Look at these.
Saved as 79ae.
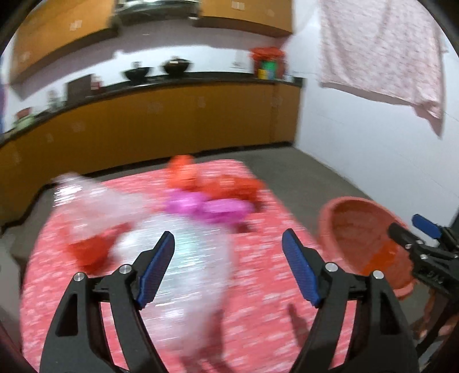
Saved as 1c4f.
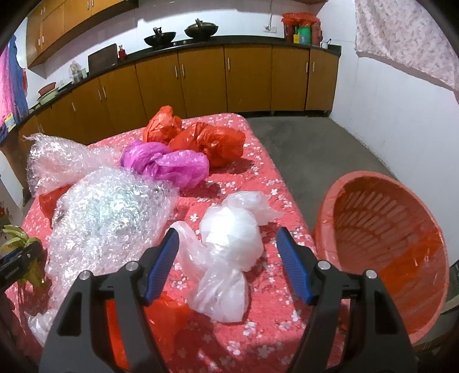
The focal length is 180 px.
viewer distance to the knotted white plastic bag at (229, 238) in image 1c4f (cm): 11.2
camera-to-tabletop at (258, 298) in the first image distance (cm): 18.5
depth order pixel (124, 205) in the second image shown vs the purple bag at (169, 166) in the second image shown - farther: purple bag at (169, 166) in the second image shown
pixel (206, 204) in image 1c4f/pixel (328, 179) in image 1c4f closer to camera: pixel (206, 204) in image 1c4f
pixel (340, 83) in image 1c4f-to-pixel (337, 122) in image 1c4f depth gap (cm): 24.7
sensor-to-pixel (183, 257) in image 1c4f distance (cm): 12.1
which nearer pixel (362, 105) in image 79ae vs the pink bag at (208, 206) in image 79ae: pink bag at (208, 206) in image 79ae
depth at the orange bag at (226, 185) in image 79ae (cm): 30.2
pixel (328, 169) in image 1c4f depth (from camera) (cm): 101.1
